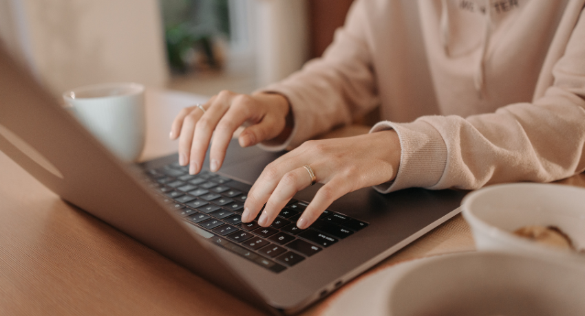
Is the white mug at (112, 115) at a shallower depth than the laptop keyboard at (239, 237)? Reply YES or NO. NO
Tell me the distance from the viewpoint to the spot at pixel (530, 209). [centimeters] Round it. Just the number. 40
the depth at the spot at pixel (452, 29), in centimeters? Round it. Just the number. 99
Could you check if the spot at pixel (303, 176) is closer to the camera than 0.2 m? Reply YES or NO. NO
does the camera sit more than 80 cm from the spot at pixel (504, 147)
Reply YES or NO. NO
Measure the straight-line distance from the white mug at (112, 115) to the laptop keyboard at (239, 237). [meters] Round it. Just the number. 0.32
